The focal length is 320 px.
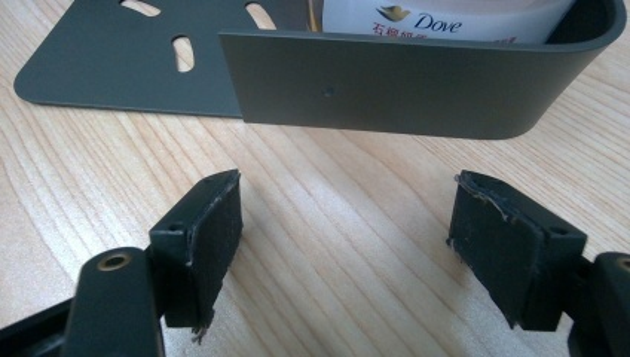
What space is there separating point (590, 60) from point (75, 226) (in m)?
0.171

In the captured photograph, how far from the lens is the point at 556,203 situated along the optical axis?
111mm

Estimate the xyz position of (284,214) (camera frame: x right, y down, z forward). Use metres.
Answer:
(-0.010, 0.012, 0.109)

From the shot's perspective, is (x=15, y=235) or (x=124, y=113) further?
(x=124, y=113)

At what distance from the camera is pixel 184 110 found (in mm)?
127

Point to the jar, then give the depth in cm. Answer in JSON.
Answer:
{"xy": [446, 18], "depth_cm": 8.7}

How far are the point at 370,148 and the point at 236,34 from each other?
0.060m

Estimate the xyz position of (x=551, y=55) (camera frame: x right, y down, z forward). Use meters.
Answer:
(0.068, -0.035, 0.091)

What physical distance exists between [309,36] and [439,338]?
3.65 inches

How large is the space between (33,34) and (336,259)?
0.573 ft

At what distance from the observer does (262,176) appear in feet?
0.379

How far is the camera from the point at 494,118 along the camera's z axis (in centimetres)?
11.4

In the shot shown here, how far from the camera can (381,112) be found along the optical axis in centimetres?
11.5

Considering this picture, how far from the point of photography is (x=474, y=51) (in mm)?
91

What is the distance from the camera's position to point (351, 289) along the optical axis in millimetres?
97

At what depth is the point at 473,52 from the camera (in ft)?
0.299

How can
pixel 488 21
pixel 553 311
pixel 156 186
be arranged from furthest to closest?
1. pixel 156 186
2. pixel 488 21
3. pixel 553 311
